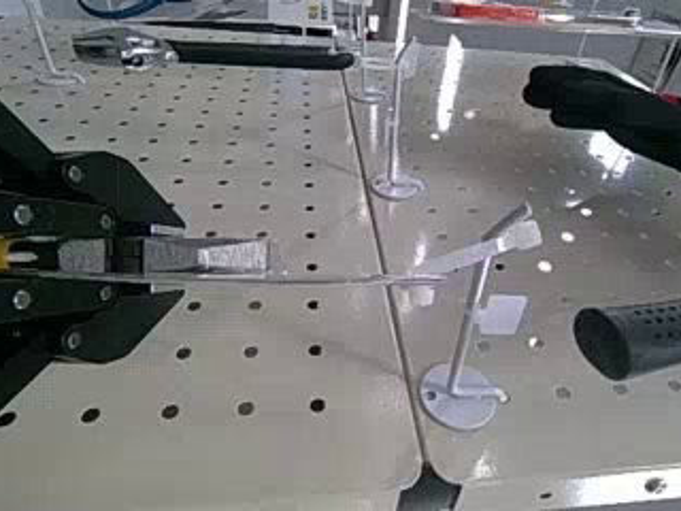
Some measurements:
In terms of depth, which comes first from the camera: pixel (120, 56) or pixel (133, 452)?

pixel (133, 452)

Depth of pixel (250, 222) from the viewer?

11 inches

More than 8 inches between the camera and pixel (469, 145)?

yes

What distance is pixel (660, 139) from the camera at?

11 inches

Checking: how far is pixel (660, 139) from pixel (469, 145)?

6 inches

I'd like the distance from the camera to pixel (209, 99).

17 inches

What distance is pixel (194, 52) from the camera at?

10 inches

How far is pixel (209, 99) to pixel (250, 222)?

8 inches

